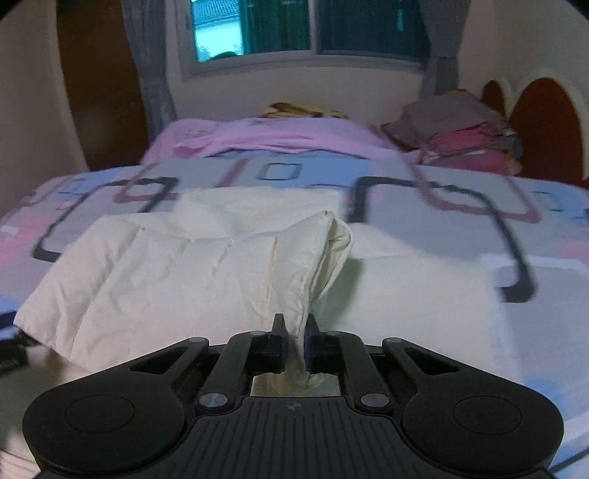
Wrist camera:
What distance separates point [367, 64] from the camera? Around 1393 millimetres.
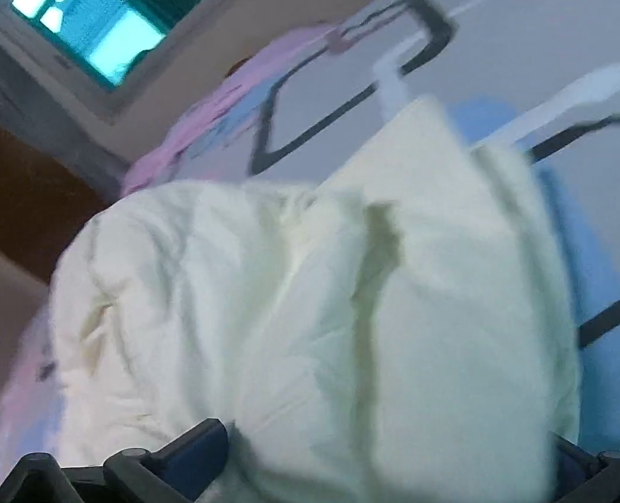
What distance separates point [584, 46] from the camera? Around 234 millimetres.
